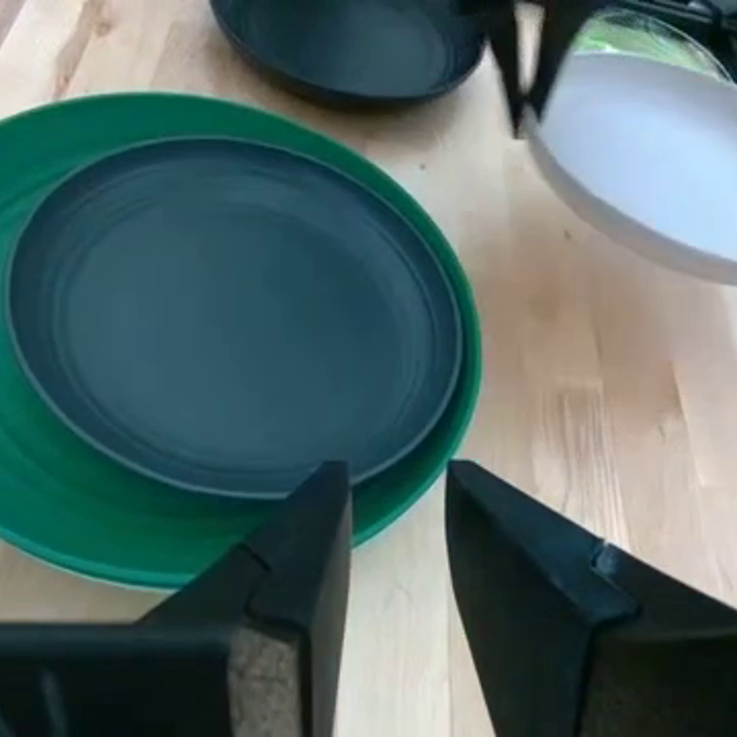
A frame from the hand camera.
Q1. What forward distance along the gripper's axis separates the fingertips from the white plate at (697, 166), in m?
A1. The white plate at (697, 166): 0.292 m.

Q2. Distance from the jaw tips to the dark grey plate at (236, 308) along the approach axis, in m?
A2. Approx. 0.194 m.

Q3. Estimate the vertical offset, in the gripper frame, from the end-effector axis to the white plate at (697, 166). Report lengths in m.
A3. Jog 0.034 m up.

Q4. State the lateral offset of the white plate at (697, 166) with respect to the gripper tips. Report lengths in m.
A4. Around 0.194 m to the right.

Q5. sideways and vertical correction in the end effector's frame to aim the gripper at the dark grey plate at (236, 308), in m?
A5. The gripper should go 0.054 m to the left and 0.022 m down.

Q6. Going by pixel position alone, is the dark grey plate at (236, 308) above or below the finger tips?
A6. In the photo, the dark grey plate at (236, 308) is above the finger tips.

